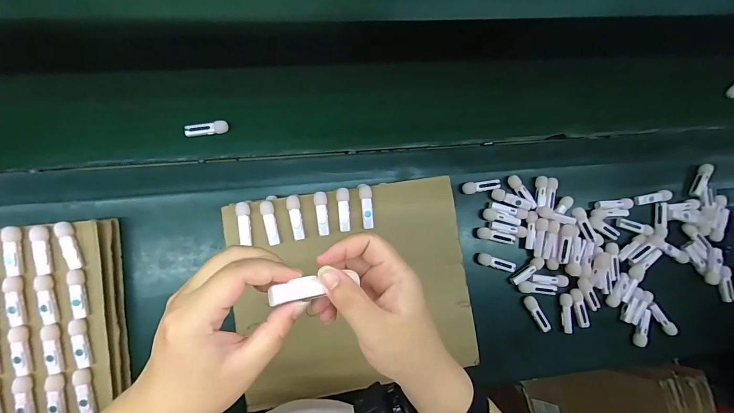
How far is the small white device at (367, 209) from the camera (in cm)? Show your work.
Edges: (364, 184), (370, 229)
Physical span ≈ 6.8 cm
Span in pixels = √((370 - 364)² + (229 - 184)²) = 45 px
Focal length ≈ 350 px
Depth = focal length · physical span / span in pixels = 350 · 6.8 / 45 = 52.9 cm
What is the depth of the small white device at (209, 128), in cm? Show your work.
Edges: (183, 130), (229, 126)
Physical span ≈ 7.3 cm
Span in pixels = √((229 - 183)² + (130 - 126)²) = 46 px
Depth = focal length · physical span / span in pixels = 350 · 7.3 / 46 = 55.5 cm
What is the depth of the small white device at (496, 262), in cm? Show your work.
Edges: (476, 257), (516, 268)
Physical span ≈ 7.1 cm
Span in pixels = √((516 - 476)² + (268 - 257)²) = 41 px
Depth = focal length · physical span / span in pixels = 350 · 7.1 / 41 = 60.6 cm
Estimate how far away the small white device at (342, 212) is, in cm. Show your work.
Edges: (342, 188), (344, 231)
Physical span ≈ 6.6 cm
Span in pixels = √((344 - 342)² + (231 - 188)²) = 43 px
Depth = focal length · physical span / span in pixels = 350 · 6.6 / 43 = 53.7 cm
